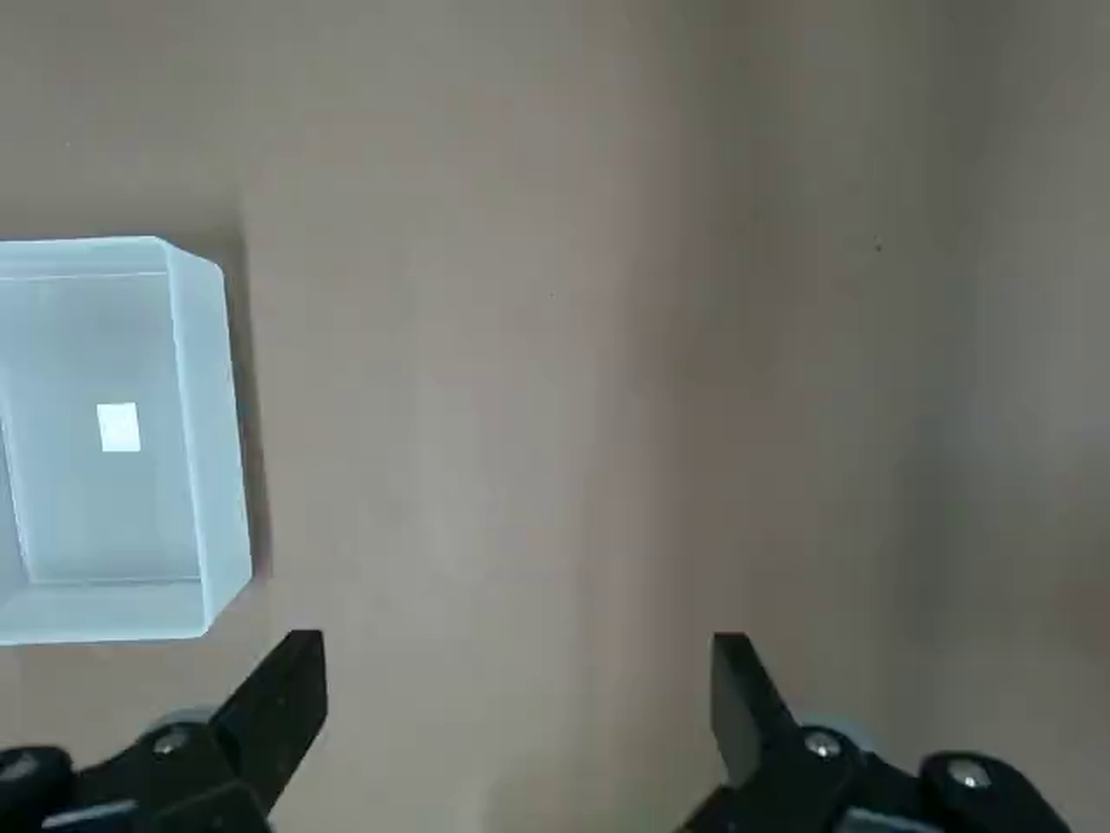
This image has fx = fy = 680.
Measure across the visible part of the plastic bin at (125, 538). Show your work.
Actual size ≈ 32.7 cm
Edge pixels: (125, 238), (125, 639)
Size in the image = 639 − 238 = 401 px
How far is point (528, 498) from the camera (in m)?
0.637
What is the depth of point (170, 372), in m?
0.620
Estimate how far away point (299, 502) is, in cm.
63.8
